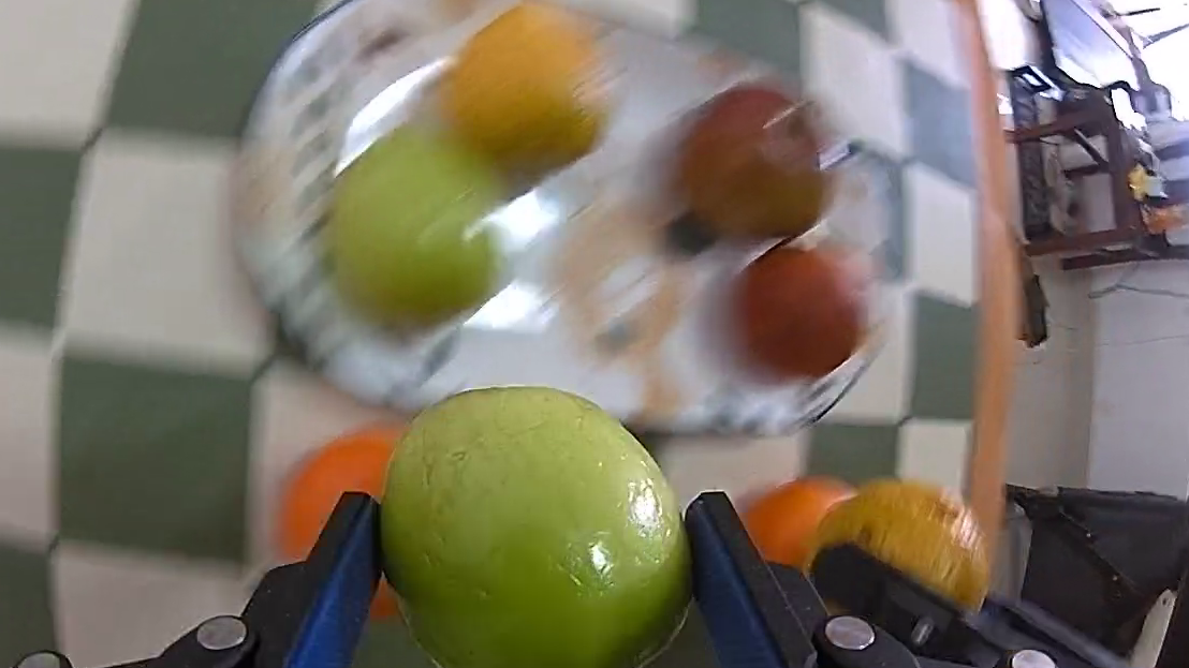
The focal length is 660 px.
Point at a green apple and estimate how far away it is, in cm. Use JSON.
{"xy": [537, 548], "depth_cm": 9.5}
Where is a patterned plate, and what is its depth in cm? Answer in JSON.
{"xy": [311, 173], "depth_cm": 21.0}
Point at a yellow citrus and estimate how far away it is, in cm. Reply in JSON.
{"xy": [526, 87], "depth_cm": 19.0}
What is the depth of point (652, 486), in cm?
10.9
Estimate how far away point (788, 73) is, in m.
0.30
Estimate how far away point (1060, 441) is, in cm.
158.5
